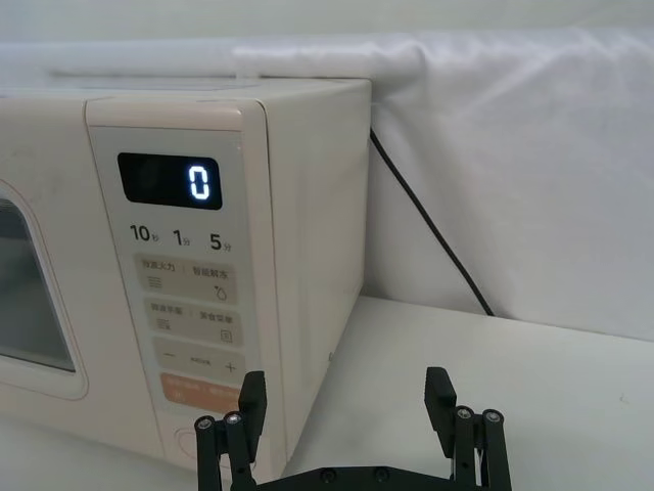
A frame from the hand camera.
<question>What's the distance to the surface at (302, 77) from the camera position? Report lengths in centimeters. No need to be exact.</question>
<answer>42 centimeters</answer>
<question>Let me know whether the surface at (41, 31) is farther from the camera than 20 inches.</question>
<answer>yes</answer>
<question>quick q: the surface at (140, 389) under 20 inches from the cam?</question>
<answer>yes</answer>
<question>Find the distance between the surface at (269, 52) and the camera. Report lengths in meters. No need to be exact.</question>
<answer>0.42 meters</answer>
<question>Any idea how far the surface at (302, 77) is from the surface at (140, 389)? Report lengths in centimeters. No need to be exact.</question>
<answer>33 centimeters</answer>
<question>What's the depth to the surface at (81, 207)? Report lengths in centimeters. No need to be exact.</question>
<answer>20 centimeters</answer>
